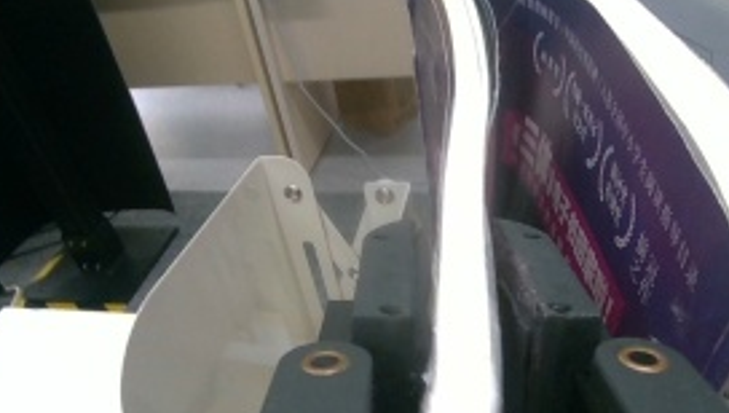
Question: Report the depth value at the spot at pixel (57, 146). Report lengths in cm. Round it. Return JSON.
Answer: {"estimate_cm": 143}

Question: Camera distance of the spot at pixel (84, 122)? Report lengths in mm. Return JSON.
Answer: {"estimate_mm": 1443}

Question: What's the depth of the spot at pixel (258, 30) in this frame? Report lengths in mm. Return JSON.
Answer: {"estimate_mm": 1522}

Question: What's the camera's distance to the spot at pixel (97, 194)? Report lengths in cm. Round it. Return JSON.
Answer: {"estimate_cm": 155}

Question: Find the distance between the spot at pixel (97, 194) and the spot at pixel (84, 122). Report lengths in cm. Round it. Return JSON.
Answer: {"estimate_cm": 21}

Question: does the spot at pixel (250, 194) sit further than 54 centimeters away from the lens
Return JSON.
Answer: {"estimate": false}

